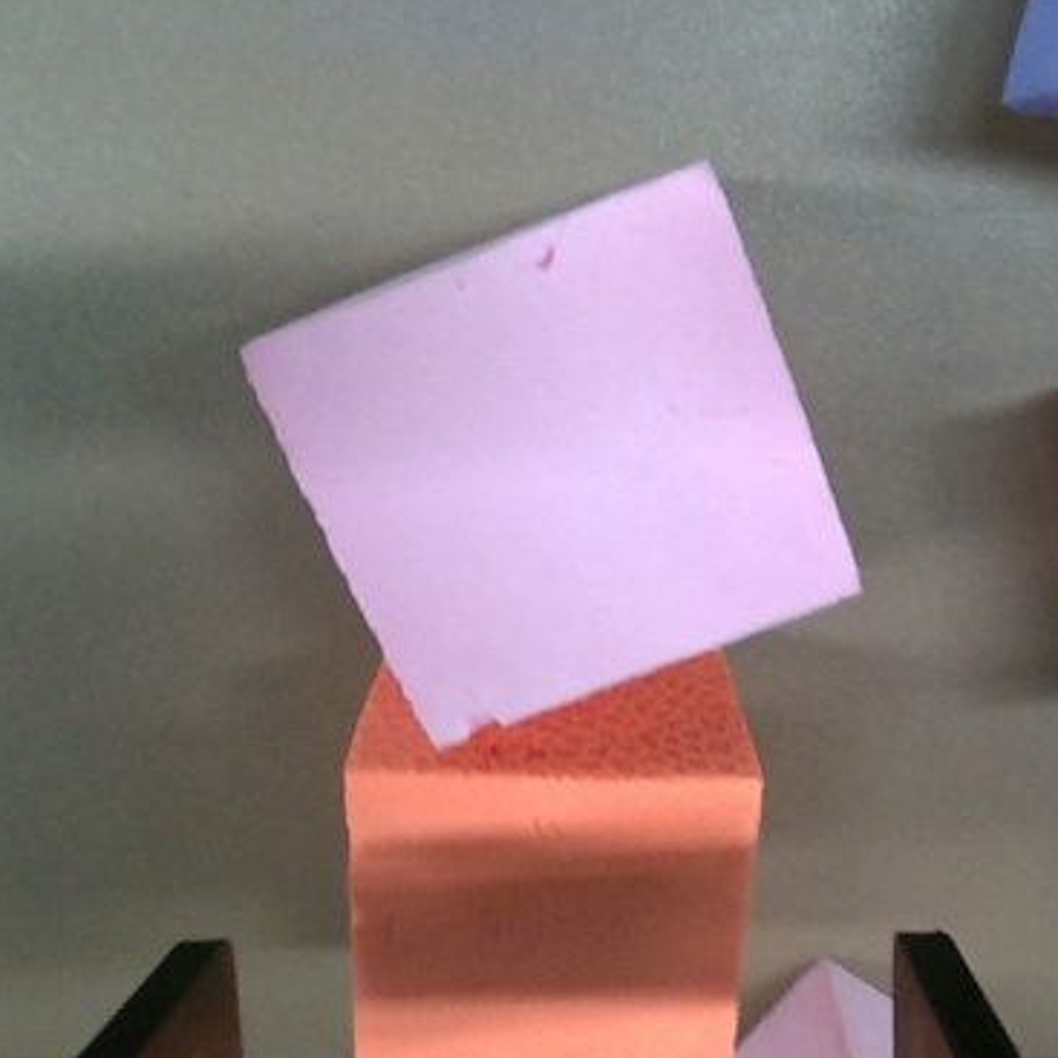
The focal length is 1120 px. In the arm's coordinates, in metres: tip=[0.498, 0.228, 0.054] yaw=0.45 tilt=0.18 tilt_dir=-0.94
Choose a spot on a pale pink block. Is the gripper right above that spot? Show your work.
Pale pink block: pixel (549, 439)
Where the gripper would land: (567, 949)
Gap right in the image ≈ -0.001 m
Gap up in the image ≈ 0.077 m
Image right, in the arm's axes = (cos(yaw), sin(yaw)) = (cos(0.45), sin(0.45)) = (0.900, 0.435)
Image up, in the arm's axes = (-sin(yaw), cos(yaw)) = (-0.435, 0.900)
Move = gap right × image right + gap up × image up = -0.001 × (0.900, 0.435) + 0.077 × (-0.435, 0.900) = (-0.034, 0.069) m
Goal = tip + move = (0.498, 0.228) + (-0.034, 0.069) = (0.464, 0.297) m
Distance to move = √((-0.034)² + 0.069²) = 0.077 m
Lined up (within 0.02 m)? 0.077 ≥ 0.02, so no
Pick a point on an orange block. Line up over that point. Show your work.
Orange block: pixel (554, 869)
Where the gripper would land: (567, 949)
Gap right in the image ≈ -0.002 m
Gap up in the image ≈ 0.014 m
Image right, in the arm's axes = (cos(yaw), sin(yaw)) = (cos(0.45), sin(0.45)) = (0.900, 0.435)
Image up, in the arm's axes = (-sin(yaw), cos(yaw)) = (-0.435, 0.900)
Move = gap right × image right + gap up × image up = -0.002 × (0.900, 0.435) + 0.014 × (-0.435, 0.900) = (-0.008, 0.012) m
Goal = tip + move = (0.498, 0.228) + (-0.008, 0.012) = (0.490, 0.240) m
Distance to move = √((-0.008)² + 0.012²) = 0.014 m
Lined up before moving (within 0.02 m)? 0.014 < 0.02, so yes
